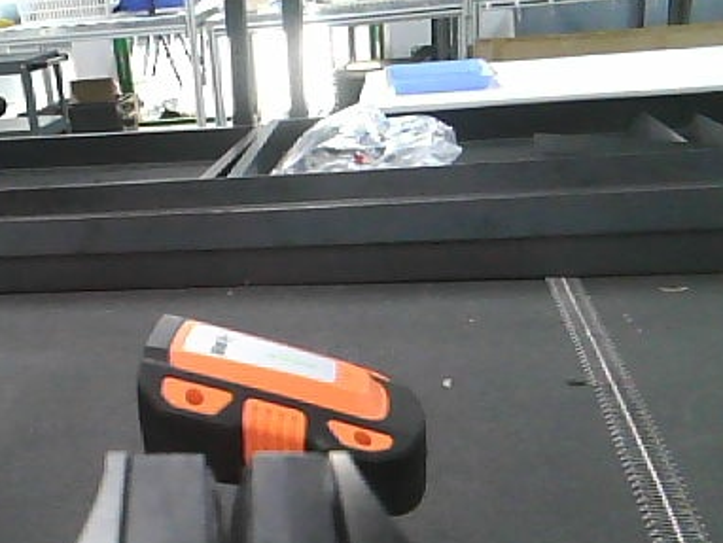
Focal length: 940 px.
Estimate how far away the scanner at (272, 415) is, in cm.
32.1
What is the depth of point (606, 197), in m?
0.808
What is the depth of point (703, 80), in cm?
187.8
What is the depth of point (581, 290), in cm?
80.3
